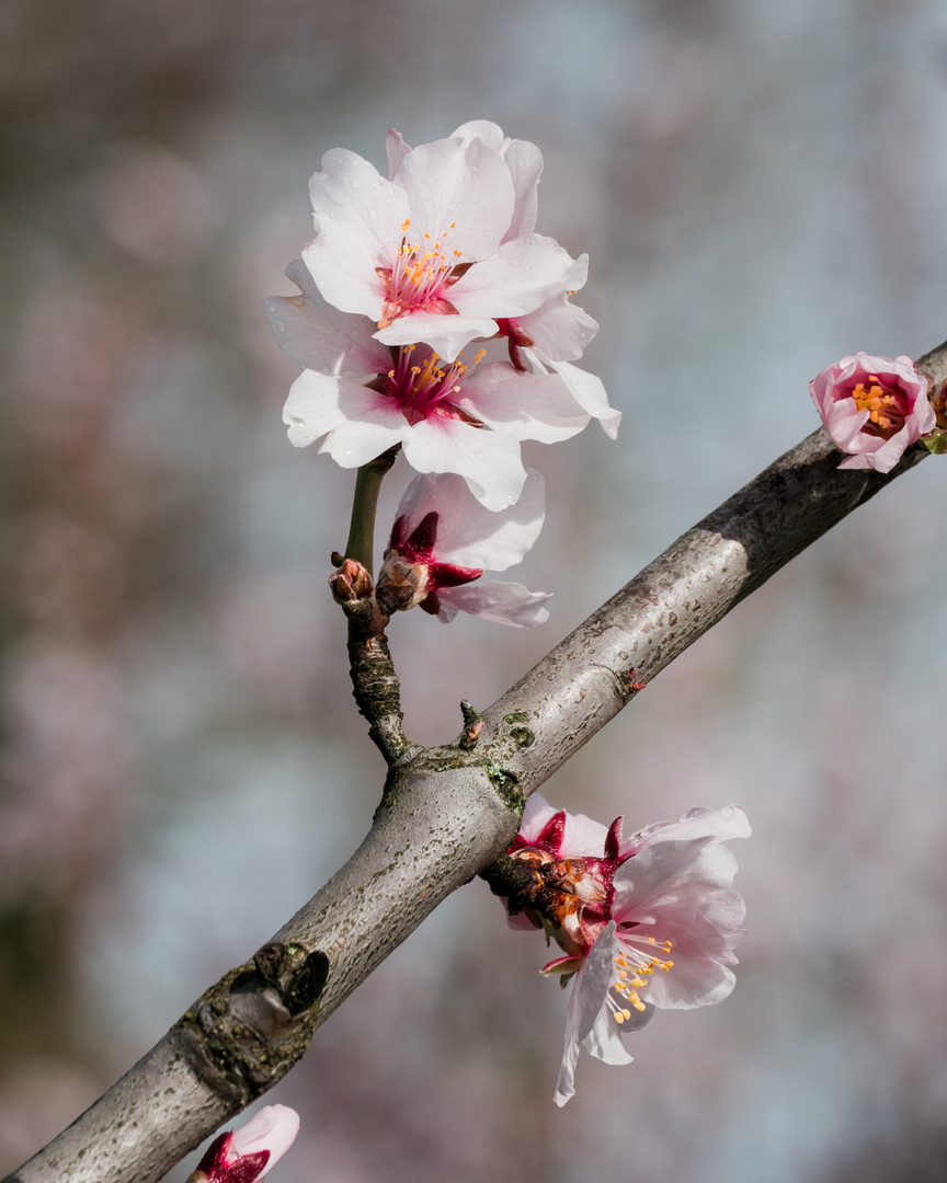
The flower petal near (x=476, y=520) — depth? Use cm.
The depth is 16.4cm.
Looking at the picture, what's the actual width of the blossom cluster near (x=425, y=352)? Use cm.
That'd be about 3.5cm.
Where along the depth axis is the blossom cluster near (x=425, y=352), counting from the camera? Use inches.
I'd say 6.2in.
